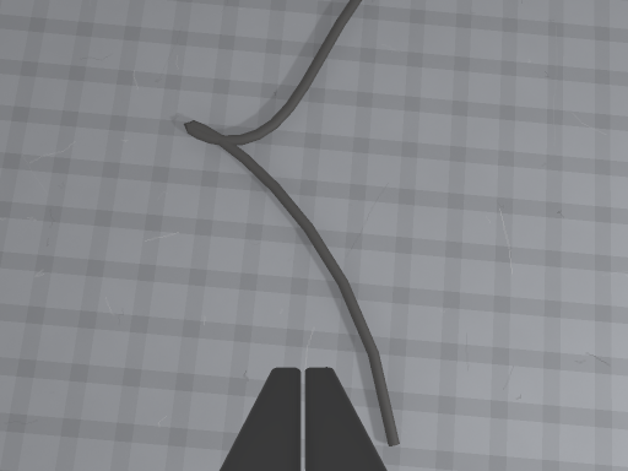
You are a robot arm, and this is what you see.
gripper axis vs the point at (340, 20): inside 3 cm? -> No.
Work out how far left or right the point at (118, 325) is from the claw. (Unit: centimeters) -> left by 10.2
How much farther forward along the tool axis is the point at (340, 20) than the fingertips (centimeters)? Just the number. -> 25.4
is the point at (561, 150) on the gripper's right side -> Yes.
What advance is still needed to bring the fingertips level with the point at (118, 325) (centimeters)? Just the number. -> 14.2
